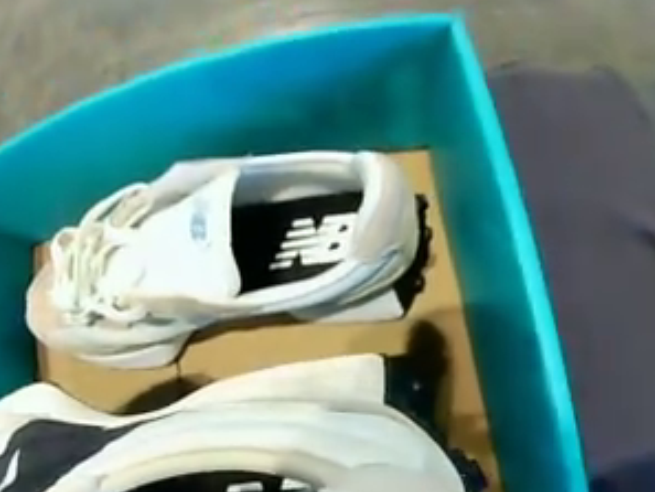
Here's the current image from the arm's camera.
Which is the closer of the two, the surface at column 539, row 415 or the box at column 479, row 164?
the surface at column 539, row 415
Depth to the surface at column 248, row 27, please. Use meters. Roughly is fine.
about 1.45 m
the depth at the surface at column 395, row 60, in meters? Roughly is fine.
about 0.25 m
